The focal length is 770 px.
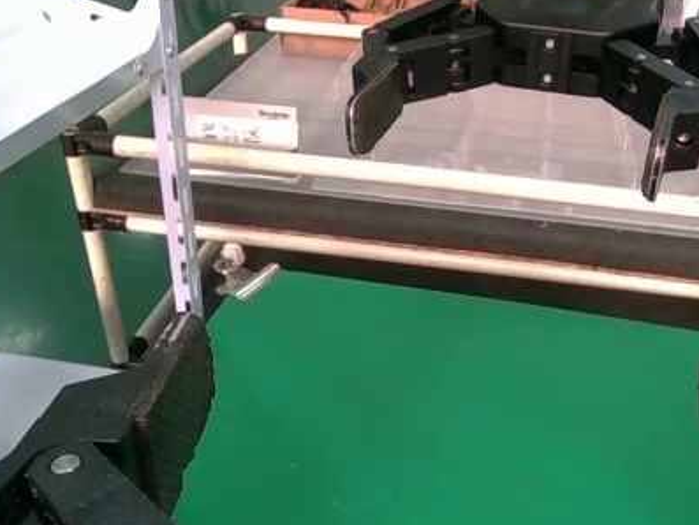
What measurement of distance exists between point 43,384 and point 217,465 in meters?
0.385

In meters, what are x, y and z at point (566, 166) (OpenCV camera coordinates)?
(0.322, -0.142, 1.120)

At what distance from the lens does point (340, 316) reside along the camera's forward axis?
782 mm

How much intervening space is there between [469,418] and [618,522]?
0.154 metres

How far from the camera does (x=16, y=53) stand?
2.063ft

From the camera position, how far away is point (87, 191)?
45.65 inches

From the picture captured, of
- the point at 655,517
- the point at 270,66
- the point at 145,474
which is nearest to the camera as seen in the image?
the point at 145,474

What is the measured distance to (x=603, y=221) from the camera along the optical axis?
3.351 feet

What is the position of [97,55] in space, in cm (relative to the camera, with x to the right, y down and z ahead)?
(-19.8, -16.4, 63.7)

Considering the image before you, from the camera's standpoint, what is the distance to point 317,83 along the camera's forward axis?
1445mm

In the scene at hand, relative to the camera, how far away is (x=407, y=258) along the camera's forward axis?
1.065 meters

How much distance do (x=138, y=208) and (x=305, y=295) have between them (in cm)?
44.2

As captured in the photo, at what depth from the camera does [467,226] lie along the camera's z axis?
104.0cm

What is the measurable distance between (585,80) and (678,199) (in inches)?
26.83

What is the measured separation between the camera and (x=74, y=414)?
12.5 cm

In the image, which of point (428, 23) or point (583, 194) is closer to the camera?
point (428, 23)

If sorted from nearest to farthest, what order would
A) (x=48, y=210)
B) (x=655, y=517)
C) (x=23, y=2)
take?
(x=655, y=517) → (x=23, y=2) → (x=48, y=210)

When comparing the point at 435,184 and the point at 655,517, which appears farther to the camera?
the point at 435,184

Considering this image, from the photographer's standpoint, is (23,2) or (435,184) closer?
(23,2)

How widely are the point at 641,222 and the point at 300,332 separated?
52.2cm

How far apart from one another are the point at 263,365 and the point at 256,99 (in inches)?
30.08

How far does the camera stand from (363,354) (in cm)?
73.1

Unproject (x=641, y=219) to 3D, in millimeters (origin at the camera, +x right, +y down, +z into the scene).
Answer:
(397, -58, 1011)
